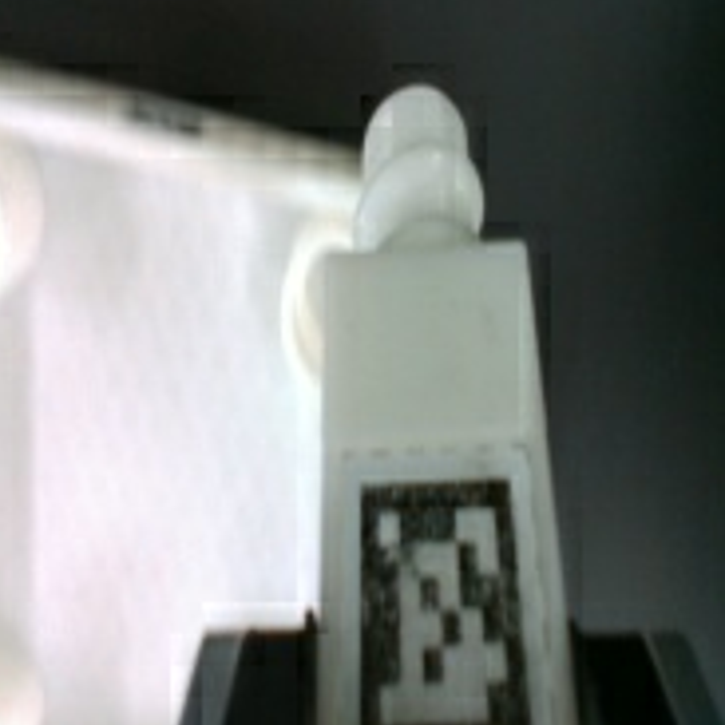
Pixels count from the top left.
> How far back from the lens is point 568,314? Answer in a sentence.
From the viewpoint of this photo, point 568,314 is 225 millimeters away.
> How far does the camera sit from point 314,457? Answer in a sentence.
The range from the camera to point 314,457 is 232 millimeters.
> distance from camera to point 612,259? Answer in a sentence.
In this image, the depth of point 612,259 is roughly 221 millimeters.
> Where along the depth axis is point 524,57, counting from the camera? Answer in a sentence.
From the lens, point 524,57 is about 208 millimeters away.
